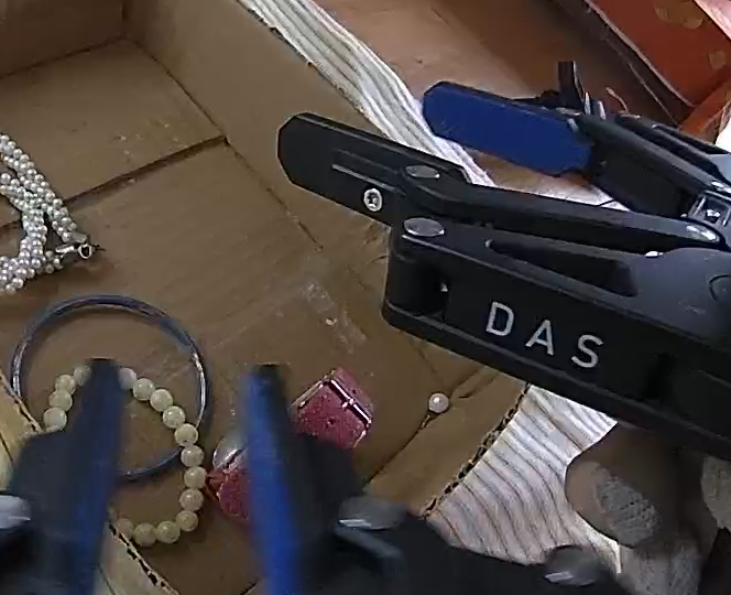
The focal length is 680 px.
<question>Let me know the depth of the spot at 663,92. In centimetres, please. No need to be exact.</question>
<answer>Roughly 145 centimetres from the viewpoint.</answer>
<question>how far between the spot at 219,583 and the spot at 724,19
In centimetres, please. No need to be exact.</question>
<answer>That's roughly 158 centimetres.</answer>
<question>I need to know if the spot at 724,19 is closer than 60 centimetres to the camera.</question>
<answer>nope</answer>
